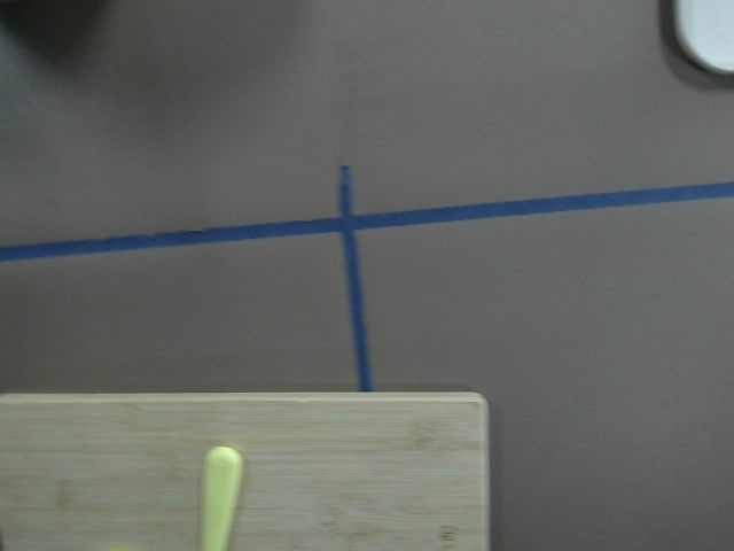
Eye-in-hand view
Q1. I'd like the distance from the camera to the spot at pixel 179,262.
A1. 0.359 m.

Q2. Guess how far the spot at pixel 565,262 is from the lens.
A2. 0.363 m.

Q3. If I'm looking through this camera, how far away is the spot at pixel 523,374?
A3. 0.367 m.

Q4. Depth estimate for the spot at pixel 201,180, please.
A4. 0.356 m.

